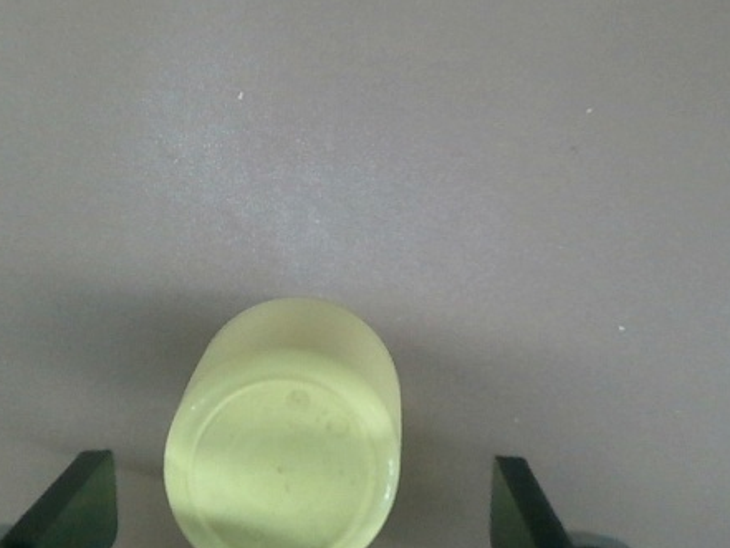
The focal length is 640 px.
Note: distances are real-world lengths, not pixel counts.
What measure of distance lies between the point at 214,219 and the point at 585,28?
6.18 inches

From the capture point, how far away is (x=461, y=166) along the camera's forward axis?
23.7 cm

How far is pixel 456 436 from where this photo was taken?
23.6 centimetres

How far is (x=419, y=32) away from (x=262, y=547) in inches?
7.13

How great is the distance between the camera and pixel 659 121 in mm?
242

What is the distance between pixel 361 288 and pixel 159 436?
0.089m

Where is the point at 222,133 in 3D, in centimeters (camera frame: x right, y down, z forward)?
(-5.2, -5.2, 23.1)

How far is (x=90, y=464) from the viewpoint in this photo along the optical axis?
0.460ft

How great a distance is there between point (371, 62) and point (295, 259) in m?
0.078

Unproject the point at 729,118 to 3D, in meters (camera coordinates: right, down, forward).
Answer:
(0.140, -0.060, 0.244)

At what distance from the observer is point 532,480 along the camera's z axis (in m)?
0.138

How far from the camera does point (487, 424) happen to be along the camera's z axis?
9.34 inches

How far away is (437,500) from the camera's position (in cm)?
23.6

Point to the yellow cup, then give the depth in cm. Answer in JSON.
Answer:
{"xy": [283, 461], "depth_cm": 15.1}

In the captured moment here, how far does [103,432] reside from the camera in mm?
228
